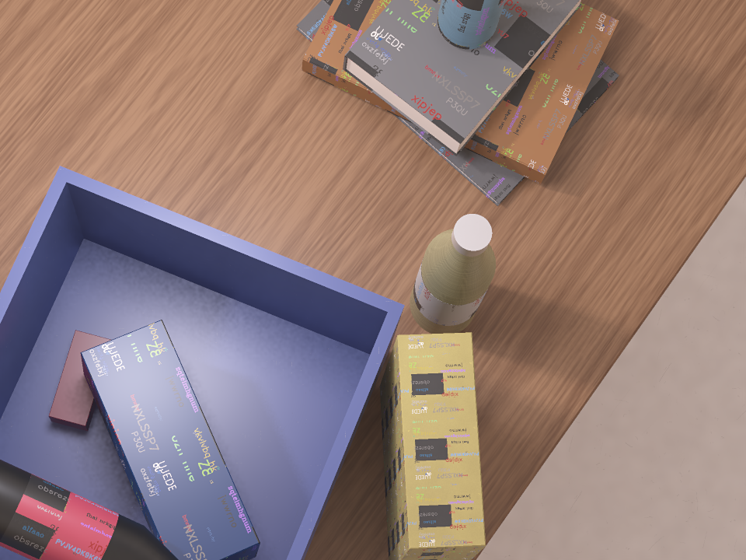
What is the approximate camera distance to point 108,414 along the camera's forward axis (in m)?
1.536

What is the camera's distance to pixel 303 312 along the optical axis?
161.6 centimetres

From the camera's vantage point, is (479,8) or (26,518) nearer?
(26,518)

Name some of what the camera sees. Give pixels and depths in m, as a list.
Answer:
- block (75,386): 1.616 m

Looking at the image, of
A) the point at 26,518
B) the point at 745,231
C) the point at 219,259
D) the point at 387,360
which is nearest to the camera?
the point at 26,518

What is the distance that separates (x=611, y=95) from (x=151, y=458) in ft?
1.820

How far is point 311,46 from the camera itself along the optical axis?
169.8 centimetres

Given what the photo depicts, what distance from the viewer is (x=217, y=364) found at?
1.655m

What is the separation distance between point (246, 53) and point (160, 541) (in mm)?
486

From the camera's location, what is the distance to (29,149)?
1.697 metres

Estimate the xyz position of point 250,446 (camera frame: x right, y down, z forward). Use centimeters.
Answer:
(-10.7, 14.5, 163.9)

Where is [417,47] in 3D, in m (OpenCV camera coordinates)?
(0.040, -0.206, 1.667)

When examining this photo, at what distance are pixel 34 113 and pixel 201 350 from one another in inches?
10.54

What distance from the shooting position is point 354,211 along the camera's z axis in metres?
1.702

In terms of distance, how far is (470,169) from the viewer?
1.710 meters

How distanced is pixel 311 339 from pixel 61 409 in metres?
0.227

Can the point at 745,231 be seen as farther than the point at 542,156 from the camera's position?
Yes

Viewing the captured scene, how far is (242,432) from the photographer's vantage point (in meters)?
1.642
